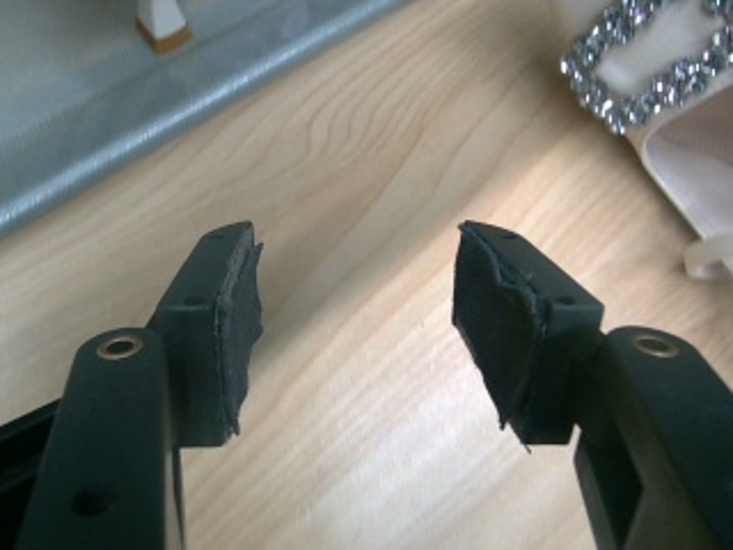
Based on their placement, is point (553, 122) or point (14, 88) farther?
point (553, 122)

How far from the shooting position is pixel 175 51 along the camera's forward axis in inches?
7.26

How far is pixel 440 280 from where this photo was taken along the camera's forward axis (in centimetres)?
19.3

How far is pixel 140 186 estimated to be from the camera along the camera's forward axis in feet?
0.565

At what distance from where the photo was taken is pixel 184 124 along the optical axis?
17.9 cm

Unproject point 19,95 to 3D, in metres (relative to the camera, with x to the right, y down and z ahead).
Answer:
(-0.124, -0.064, 0.167)

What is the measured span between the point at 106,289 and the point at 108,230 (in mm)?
21

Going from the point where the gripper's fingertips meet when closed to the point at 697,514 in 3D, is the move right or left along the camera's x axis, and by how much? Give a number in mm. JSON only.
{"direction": "right", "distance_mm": 32}

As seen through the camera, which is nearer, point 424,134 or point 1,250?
point 1,250

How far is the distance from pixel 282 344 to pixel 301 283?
2.3 centimetres

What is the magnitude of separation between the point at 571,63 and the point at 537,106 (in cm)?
2.9

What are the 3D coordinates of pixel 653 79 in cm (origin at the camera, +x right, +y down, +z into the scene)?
(10.0, -6.8, 18.1)

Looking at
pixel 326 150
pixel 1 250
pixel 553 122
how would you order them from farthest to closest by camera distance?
pixel 553 122 → pixel 326 150 → pixel 1 250

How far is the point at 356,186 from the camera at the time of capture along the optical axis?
19.3cm

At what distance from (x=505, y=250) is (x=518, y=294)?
0.046 ft

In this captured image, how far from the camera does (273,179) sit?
0.185 m

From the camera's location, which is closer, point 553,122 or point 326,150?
point 326,150

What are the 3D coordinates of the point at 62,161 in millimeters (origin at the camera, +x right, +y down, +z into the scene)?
(-105, -39, 163)

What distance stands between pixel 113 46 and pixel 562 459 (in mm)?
228

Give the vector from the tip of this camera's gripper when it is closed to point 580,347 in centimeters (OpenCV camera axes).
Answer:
(3.4, 0.9, -3.0)

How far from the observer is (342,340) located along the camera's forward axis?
7.03 inches

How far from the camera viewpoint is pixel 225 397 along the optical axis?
0.267 feet

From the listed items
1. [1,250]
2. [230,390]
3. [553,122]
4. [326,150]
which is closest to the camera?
[230,390]

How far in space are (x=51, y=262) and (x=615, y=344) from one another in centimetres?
16.6

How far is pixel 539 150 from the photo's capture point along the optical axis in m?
0.217

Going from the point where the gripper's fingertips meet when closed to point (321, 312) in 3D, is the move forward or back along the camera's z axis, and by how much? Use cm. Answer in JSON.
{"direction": "forward", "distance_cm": 6.7}

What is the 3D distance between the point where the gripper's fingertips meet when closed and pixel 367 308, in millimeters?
72
